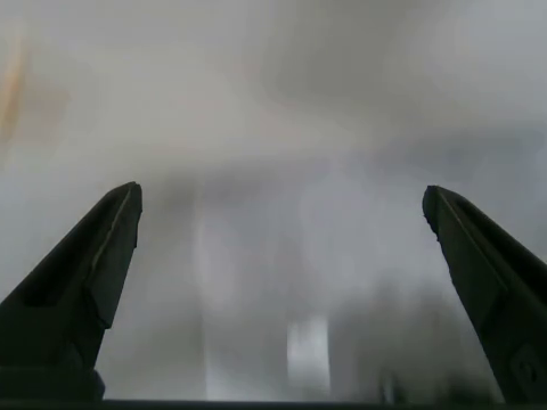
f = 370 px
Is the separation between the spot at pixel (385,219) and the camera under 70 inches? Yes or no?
yes
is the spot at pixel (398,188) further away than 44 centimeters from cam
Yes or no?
yes
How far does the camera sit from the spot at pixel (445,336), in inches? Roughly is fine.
~25 inches
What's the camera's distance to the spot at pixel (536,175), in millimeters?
~557 millimeters
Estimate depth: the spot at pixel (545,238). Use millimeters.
~549 millimeters
